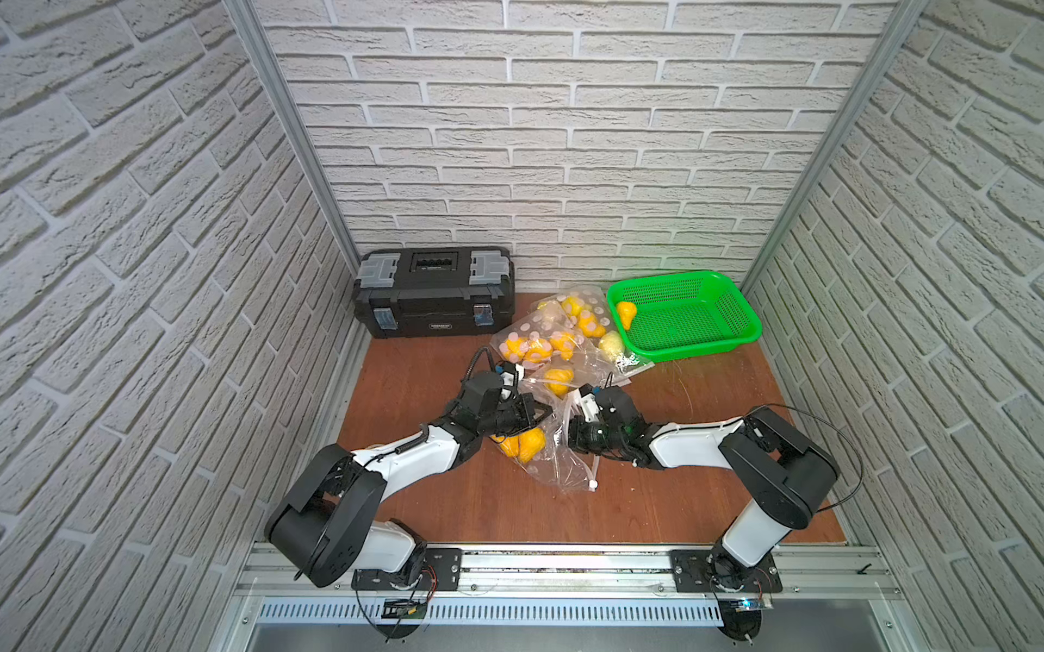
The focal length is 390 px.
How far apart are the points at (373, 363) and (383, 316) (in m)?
0.15
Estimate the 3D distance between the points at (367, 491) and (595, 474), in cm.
52.7
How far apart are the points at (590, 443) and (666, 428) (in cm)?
17.7
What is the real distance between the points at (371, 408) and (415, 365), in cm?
15.4
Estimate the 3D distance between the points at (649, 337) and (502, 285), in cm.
44.2
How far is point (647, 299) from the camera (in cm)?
116.9
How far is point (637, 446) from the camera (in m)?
0.70
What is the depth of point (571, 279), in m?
1.24
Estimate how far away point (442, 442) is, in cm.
60.7
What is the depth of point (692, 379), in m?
1.03
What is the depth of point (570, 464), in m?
0.83
